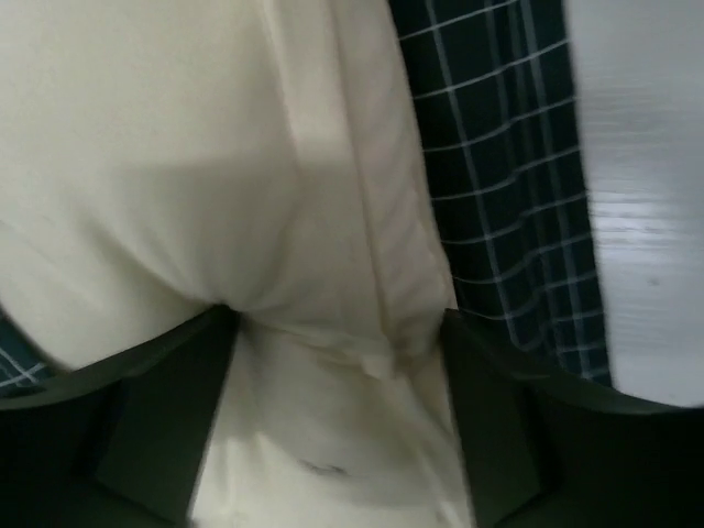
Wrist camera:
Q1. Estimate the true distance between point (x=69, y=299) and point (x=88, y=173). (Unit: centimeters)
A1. distance from point (x=69, y=299) to point (x=88, y=173) is roughly 4.7 centimeters

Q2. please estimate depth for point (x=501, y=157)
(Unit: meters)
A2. Seen from the camera, point (x=501, y=157) lies at a depth of 0.142 meters.

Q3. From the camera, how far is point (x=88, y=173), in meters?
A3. Point (x=88, y=173) is at a depth of 0.126 meters.

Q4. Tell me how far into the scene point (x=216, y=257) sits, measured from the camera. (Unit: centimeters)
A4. The distance between the lens and point (x=216, y=257) is 12.9 centimeters.

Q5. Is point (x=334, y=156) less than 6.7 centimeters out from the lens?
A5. No

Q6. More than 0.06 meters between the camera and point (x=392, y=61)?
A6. Yes

